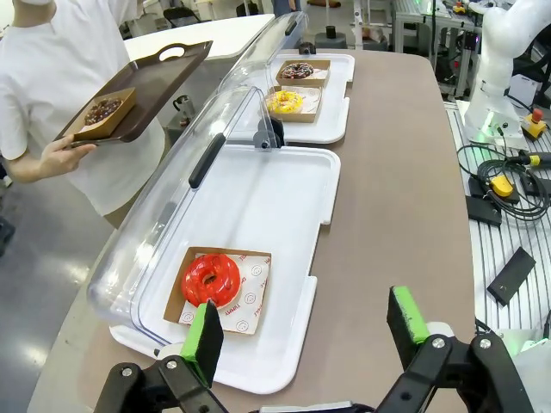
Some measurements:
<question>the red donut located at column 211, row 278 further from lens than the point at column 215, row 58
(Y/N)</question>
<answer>N</answer>
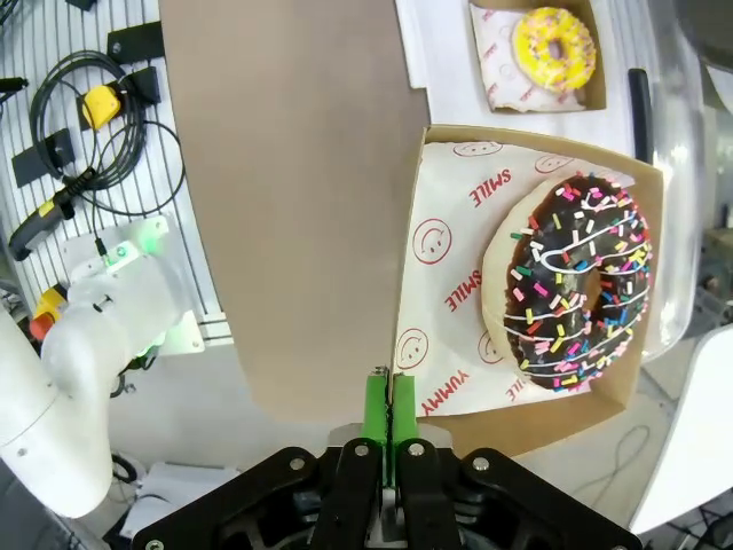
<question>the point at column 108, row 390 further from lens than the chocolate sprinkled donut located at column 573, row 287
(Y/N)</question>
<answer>Y</answer>
